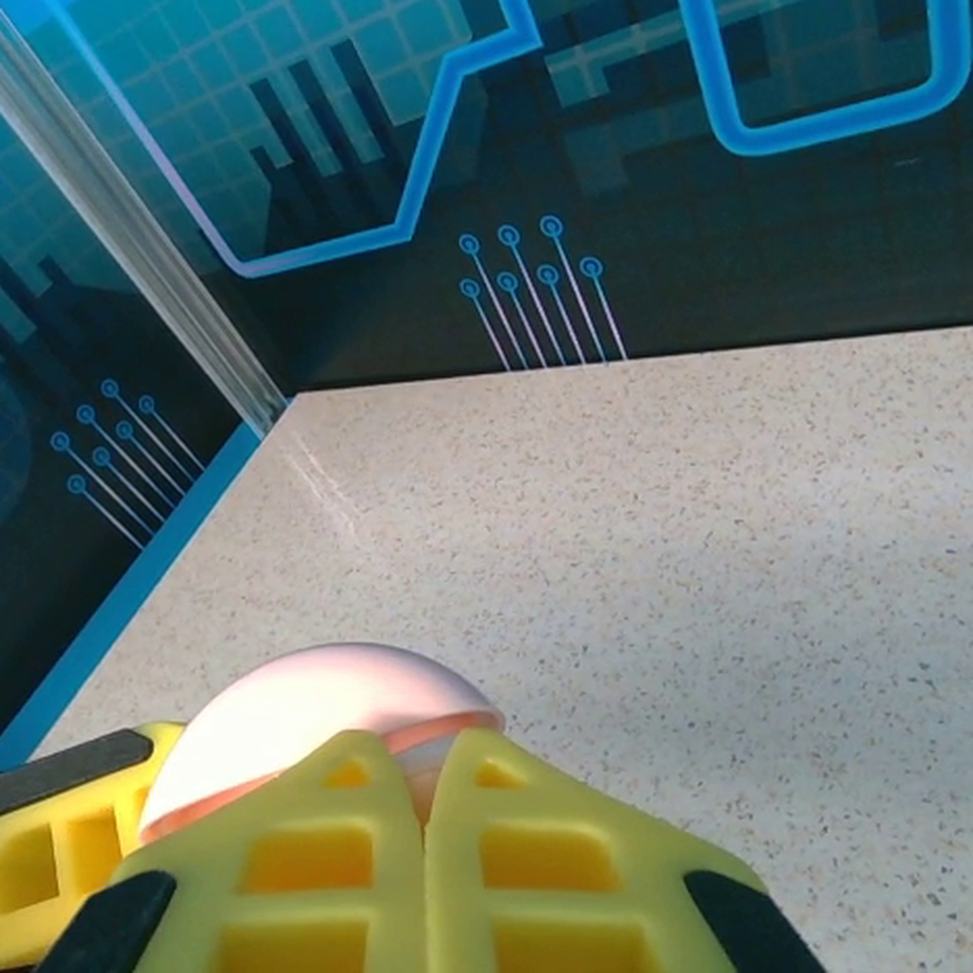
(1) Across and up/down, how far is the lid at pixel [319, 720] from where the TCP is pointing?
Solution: 1.3 cm left and 0.0 cm up.
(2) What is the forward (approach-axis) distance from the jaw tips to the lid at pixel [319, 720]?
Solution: Roughly 1.0 cm ahead of the tips.
